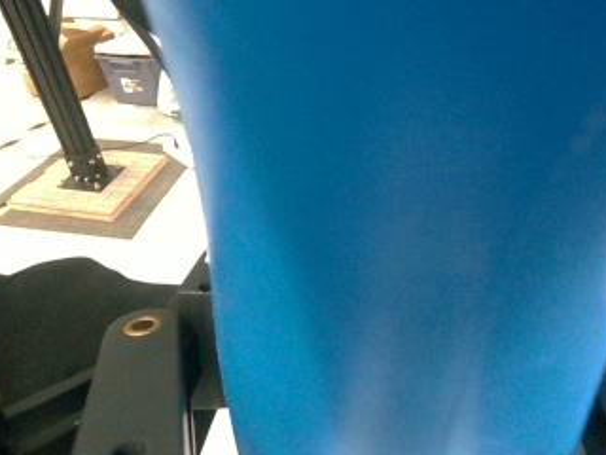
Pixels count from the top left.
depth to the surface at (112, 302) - 16.4 inches
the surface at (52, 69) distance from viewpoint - 69.8 inches
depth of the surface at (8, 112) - 115.3 inches
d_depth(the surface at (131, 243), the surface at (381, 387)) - 63.0 inches
